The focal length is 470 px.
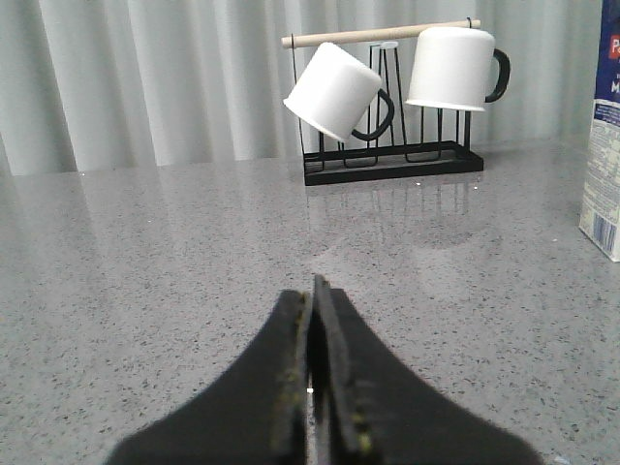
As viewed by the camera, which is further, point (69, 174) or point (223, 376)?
point (69, 174)

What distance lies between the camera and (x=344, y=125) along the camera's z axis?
56.3 centimetres

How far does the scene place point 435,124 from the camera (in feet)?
2.54

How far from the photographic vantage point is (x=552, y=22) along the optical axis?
2.353 ft

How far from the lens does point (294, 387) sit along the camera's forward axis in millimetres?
73

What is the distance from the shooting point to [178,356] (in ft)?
0.93

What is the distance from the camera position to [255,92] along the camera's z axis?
2.513 feet

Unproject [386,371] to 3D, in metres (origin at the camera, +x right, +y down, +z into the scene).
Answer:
(0.012, 0.026, 0.078)

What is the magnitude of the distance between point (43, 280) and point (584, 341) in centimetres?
40.2

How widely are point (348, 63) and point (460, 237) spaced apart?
0.24 meters

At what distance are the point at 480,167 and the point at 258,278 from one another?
0.37 metres

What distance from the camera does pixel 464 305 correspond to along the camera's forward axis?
312 millimetres

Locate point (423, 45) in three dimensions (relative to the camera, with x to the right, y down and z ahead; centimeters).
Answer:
(13.0, -19.1, 54.8)

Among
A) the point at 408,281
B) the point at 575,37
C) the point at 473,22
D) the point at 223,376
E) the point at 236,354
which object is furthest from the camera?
the point at 575,37

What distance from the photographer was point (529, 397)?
0.753ft

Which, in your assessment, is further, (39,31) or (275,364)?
(39,31)

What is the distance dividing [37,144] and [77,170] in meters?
0.07

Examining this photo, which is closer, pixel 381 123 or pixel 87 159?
pixel 381 123

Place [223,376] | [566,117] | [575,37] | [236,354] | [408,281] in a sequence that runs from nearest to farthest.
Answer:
[223,376], [236,354], [408,281], [575,37], [566,117]

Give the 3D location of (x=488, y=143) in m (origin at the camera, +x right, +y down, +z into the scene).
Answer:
(0.281, -0.106, 0.755)

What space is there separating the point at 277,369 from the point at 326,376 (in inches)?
0.50

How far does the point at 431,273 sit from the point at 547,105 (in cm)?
54.4

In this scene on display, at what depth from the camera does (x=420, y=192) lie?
0.55 meters
